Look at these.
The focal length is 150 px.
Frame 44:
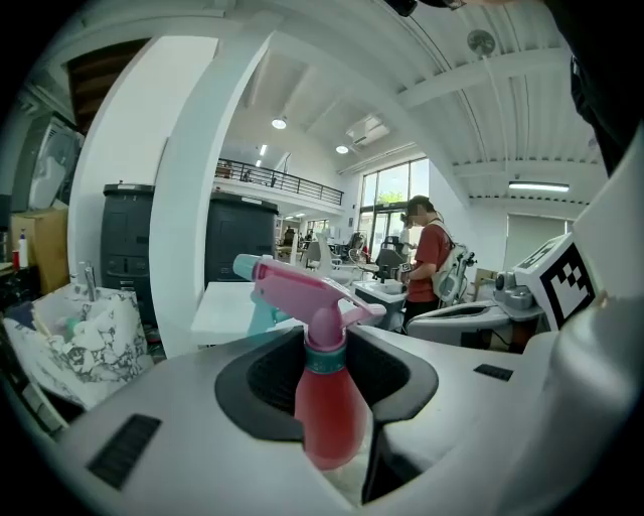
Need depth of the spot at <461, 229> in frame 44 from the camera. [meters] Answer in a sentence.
The spot at <461, 229> in frame 44 appears at a camera distance of 3.233m.

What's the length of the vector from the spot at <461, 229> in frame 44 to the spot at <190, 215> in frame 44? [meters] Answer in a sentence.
The spot at <190, 215> in frame 44 lies at a distance from the spot at <461, 229> in frame 44 of about 5.110m.

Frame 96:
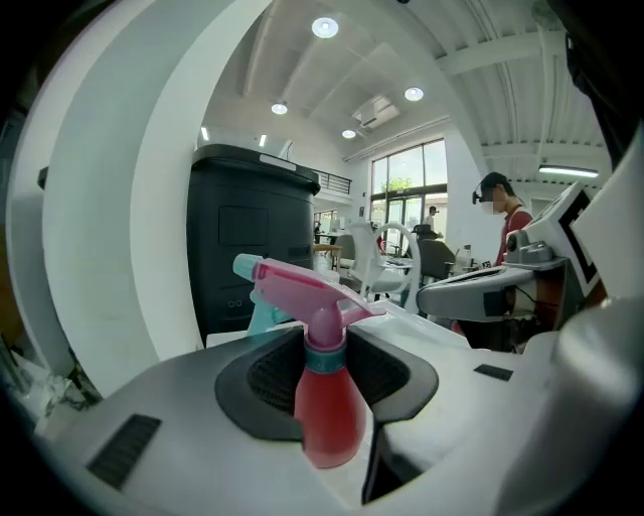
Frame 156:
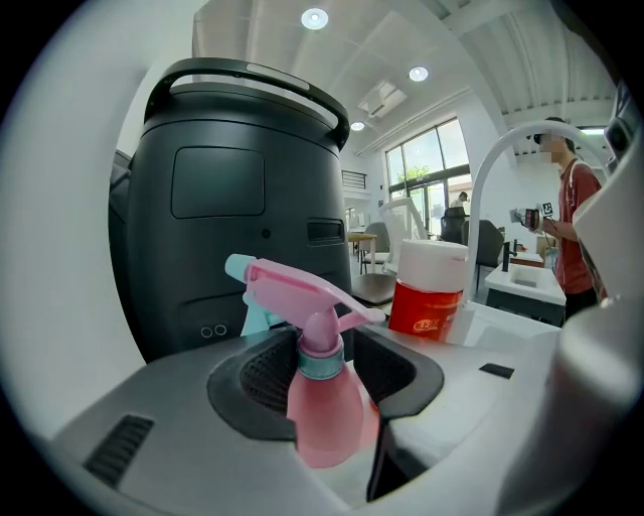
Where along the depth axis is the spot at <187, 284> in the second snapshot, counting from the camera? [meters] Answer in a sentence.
The distance from the camera to the spot at <187, 284> in the second snapshot is 0.311m.

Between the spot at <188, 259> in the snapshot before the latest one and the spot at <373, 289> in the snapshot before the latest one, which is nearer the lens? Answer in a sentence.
Of the spot at <373, 289> in the snapshot before the latest one and the spot at <188, 259> in the snapshot before the latest one, the shallower in depth is the spot at <188, 259> in the snapshot before the latest one.

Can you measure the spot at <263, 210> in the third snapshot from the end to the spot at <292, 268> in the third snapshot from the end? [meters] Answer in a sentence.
Between the spot at <263, 210> in the third snapshot from the end and the spot at <292, 268> in the third snapshot from the end, the distance is 1.049m.

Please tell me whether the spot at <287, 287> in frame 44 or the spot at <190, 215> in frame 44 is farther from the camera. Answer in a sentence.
Comparing the spot at <287, 287> in frame 44 with the spot at <190, 215> in frame 44, the object at greater depth is the spot at <190, 215> in frame 44.

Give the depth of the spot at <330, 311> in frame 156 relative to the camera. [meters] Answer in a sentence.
Looking through the camera, the spot at <330, 311> in frame 156 is about 0.084m away.

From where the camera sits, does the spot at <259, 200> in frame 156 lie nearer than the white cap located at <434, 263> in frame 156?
No.

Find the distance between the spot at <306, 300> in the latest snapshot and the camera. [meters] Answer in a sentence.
The distance from the camera to the spot at <306, 300> in the latest snapshot is 0.084m.

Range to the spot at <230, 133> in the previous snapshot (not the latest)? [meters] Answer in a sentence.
The image puts the spot at <230, 133> in the previous snapshot (not the latest) at a depth of 3.723m.

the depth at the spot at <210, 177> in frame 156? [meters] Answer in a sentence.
In camera coordinates, the spot at <210, 177> in frame 156 has a depth of 0.198m.

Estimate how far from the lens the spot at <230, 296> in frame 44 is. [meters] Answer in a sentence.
The scene depth at the spot at <230, 296> in frame 44 is 0.662m.

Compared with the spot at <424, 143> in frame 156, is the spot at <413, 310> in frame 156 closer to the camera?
Yes.

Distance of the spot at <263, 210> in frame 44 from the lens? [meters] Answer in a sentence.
The spot at <263, 210> in frame 44 lies at roughly 1.002m from the camera.

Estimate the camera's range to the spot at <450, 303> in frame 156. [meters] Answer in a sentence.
From where the picture was taken, the spot at <450, 303> in frame 156 is about 0.094m away.

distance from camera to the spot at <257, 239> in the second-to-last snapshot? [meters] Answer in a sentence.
From where the picture was taken, the spot at <257, 239> in the second-to-last snapshot is about 0.483m away.

